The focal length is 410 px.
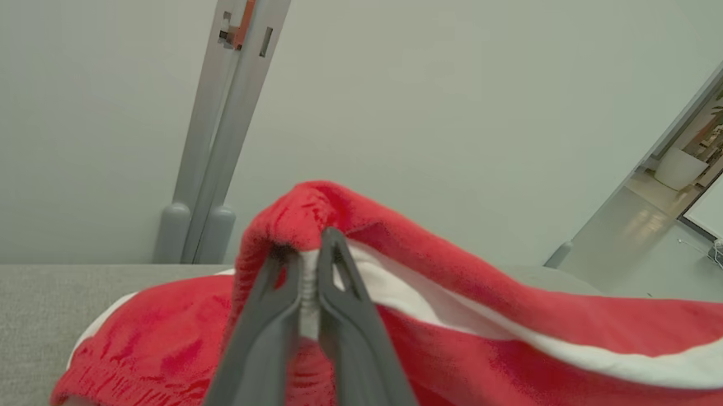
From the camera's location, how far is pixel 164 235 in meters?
0.563

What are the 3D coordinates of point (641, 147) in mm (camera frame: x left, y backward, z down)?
(-655, -1047, -131)

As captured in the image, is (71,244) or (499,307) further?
(71,244)

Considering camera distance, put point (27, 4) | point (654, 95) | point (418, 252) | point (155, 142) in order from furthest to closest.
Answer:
point (654, 95) > point (155, 142) > point (27, 4) > point (418, 252)

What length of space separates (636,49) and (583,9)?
196mm

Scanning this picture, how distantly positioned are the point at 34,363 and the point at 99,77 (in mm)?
354

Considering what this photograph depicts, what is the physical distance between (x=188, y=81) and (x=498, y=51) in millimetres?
472

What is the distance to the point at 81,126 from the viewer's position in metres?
0.427

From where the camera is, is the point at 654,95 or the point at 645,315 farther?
the point at 654,95

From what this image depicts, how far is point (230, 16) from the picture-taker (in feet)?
1.460

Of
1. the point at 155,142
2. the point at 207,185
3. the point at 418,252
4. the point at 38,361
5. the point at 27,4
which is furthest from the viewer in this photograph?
the point at 207,185

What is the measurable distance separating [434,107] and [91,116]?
1.626ft

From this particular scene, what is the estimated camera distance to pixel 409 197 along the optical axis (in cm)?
77.6

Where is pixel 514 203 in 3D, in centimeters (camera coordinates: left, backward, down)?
(-33.2, -94.6, 0.0)

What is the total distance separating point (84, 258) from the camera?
524 mm

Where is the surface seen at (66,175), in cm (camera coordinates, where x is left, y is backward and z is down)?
(36.6, -44.8, -3.7)

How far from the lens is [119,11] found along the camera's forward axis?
0.386 metres

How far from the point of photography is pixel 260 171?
0.588 meters

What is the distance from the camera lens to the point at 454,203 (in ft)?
2.783

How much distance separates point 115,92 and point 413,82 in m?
0.413

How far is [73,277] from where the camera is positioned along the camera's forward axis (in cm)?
22.0

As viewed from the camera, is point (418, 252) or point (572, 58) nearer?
point (418, 252)

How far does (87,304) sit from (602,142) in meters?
1.023
